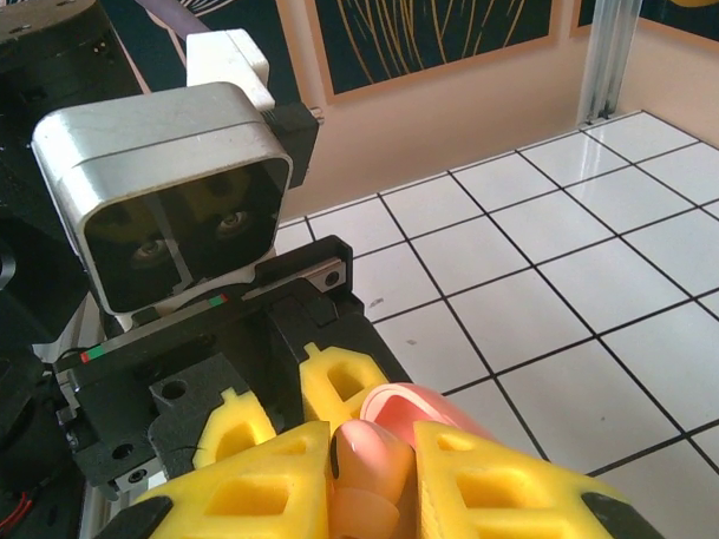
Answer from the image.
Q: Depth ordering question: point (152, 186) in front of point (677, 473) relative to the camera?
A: yep
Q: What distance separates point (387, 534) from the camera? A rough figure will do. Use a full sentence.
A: In camera coordinates, point (387, 534) has a depth of 8 centimeters.
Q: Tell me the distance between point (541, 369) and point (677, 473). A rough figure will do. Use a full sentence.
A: The straight-line distance between point (541, 369) and point (677, 473) is 11 centimeters.
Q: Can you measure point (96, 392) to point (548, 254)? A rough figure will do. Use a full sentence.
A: Point (96, 392) and point (548, 254) are 46 centimeters apart.
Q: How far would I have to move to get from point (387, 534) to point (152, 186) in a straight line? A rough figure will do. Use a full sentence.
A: Taking depth into account, point (387, 534) and point (152, 186) are 7 centimeters apart.
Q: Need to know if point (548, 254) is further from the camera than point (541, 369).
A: yep
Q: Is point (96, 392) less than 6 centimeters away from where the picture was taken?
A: nope
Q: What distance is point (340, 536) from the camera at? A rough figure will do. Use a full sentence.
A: The camera is separated from point (340, 536) by 8 centimeters.
